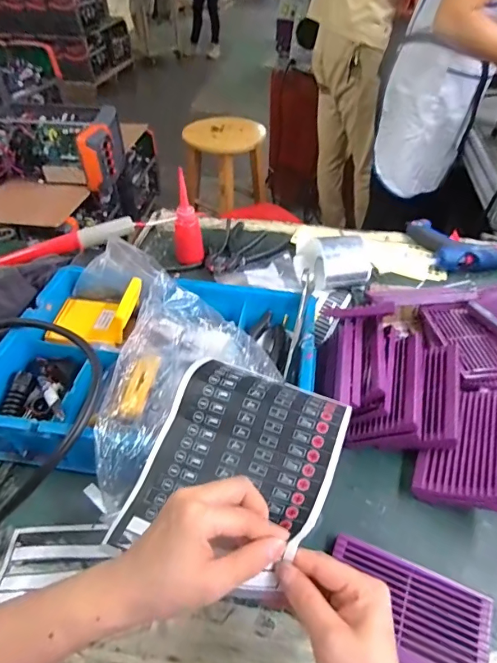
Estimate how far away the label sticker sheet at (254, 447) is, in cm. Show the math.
Endpoints: (195, 363), (129, 545)
Actual size ~ 18.0 cm
Apparent size = sqrt((195 - 129)**2 + (545 - 363)**2) = 194 px
Focal length ~ 430 px
Distance = focal length * actual size / apparent size = 430 * 18.0 / 194 = 39.9 cm
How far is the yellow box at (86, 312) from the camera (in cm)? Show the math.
Endpoints: (45, 339), (141, 281)
Actual size ~ 15.2 cm
Apparent size = sqrt((141 - 45)**2 + (339 - 281)**2) = 112 px
Distance = focal length * actual size / apparent size = 430 * 15.2 / 112 = 58.4 cm
